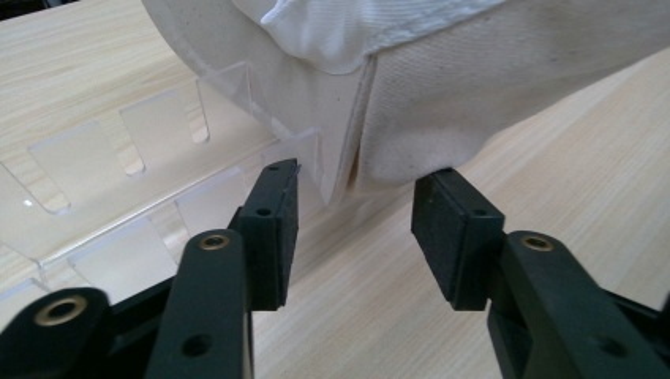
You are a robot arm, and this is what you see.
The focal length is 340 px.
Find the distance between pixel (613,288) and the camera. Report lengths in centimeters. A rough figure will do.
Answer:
19 centimeters.
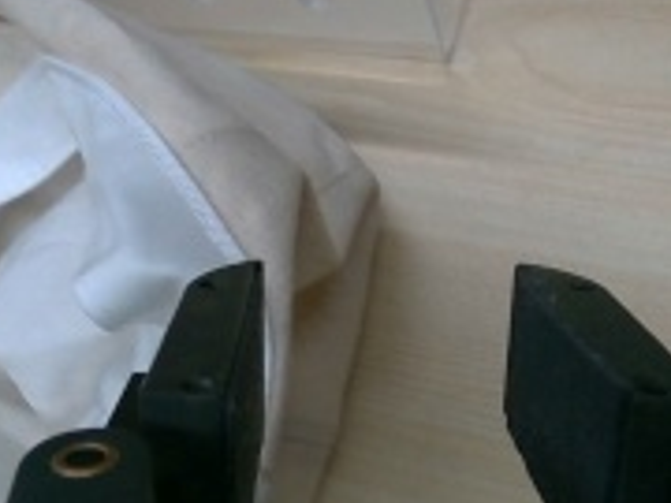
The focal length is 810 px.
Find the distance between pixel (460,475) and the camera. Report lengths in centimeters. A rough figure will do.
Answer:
21 centimeters.
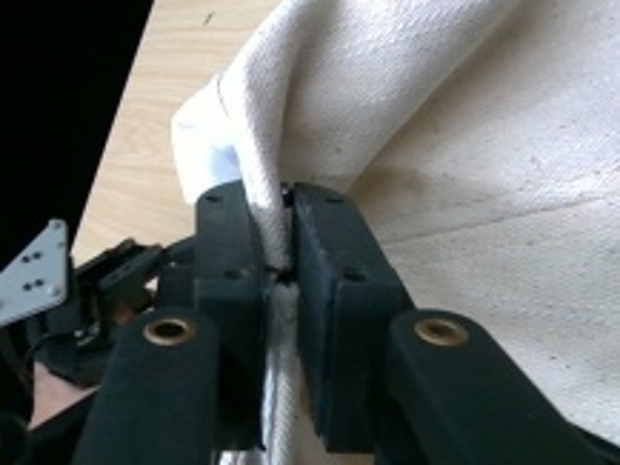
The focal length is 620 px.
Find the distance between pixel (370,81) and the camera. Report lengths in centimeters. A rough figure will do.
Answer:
13 centimeters.
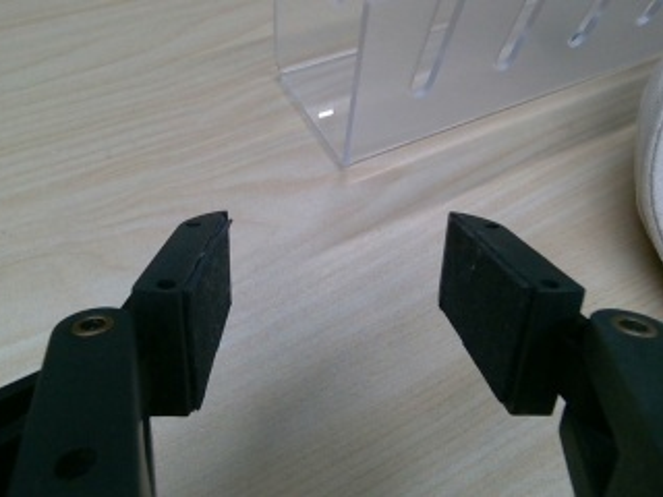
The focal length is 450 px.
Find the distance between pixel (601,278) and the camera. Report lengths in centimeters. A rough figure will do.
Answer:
17 centimeters.
